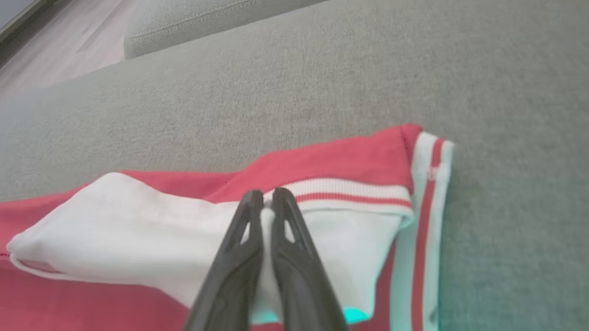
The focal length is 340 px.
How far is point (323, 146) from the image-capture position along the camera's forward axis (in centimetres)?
15.7

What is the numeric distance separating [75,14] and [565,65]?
2.839m

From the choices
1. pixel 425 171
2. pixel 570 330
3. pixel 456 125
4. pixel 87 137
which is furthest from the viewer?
pixel 87 137

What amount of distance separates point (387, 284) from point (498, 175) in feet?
0.220

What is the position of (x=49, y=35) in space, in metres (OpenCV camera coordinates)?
(-1.612, -0.861, 2.106)

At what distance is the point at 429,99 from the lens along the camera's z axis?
0.183 m

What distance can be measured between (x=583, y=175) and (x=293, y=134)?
126 mm

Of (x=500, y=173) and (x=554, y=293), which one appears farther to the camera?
(x=500, y=173)

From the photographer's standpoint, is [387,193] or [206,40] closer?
[387,193]

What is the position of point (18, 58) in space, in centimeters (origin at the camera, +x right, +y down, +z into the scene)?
(-174.0, -68.0, 198.8)

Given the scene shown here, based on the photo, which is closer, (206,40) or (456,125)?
(456,125)

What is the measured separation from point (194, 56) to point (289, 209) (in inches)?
10.58

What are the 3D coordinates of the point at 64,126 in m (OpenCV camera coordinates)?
(-0.215, -0.037, 0.301)

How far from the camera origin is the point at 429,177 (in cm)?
13.6

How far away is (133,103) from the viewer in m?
0.287

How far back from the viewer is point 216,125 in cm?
22.3

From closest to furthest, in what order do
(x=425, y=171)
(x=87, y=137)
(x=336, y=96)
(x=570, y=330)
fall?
(x=570, y=330)
(x=425, y=171)
(x=336, y=96)
(x=87, y=137)

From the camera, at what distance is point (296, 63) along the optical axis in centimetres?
24.6

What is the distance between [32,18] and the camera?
8.525 feet

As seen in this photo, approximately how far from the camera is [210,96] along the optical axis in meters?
0.250

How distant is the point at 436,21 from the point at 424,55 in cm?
4.2

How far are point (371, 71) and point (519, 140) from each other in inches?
3.54

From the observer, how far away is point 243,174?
162 millimetres
